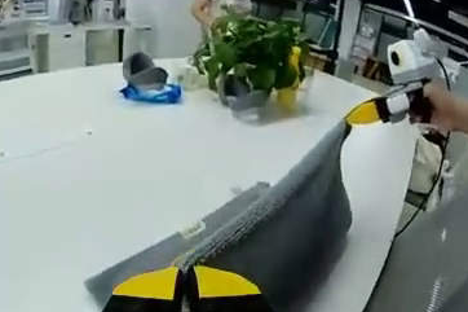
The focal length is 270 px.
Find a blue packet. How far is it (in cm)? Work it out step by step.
Position in the image: (170, 93)
Opposite edges: (122, 93), (180, 93)
Span in pixels = 180 - 122 = 58 px
Physical span ~ 17.0 cm
Depth = focal length * physical span / span in pixels = 270 * 17.0 / 58 = 79.1 cm
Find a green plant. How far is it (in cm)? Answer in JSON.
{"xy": [250, 48], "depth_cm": 74.6}
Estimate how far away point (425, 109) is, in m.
0.292
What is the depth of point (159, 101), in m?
0.775
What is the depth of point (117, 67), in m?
1.087
